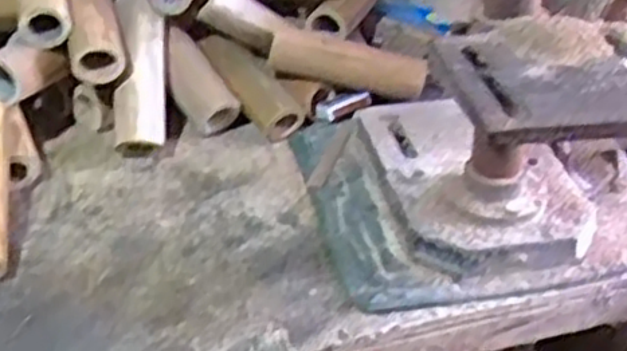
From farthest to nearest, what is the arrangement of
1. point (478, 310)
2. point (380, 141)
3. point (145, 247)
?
point (380, 141)
point (145, 247)
point (478, 310)

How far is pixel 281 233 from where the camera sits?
87.3cm

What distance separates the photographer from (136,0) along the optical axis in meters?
0.985

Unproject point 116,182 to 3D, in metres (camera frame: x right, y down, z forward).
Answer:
(-0.207, 0.008, 0.934)

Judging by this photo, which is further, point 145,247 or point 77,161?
point 77,161

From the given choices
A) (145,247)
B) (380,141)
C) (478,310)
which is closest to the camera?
(478,310)

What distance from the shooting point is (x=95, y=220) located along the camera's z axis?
88.0cm

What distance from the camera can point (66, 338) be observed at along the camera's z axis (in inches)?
29.31

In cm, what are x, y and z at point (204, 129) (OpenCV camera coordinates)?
(-12.3, -5.2, 100.5)

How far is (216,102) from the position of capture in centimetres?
100.0

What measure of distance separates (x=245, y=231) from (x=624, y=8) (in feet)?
1.788

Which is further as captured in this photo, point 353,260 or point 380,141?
point 380,141

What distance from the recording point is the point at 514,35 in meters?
0.687

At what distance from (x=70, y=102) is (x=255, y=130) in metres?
0.213

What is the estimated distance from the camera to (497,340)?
31.11 inches

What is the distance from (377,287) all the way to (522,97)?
0.250 metres

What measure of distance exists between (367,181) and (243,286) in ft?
0.630

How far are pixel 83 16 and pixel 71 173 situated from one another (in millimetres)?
168

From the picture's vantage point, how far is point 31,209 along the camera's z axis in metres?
0.893

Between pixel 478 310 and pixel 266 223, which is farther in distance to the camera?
pixel 266 223

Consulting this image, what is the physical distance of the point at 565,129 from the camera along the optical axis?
56.8cm

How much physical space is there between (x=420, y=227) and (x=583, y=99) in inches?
9.99

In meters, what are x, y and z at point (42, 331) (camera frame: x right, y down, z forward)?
(-0.226, 0.130, 0.750)
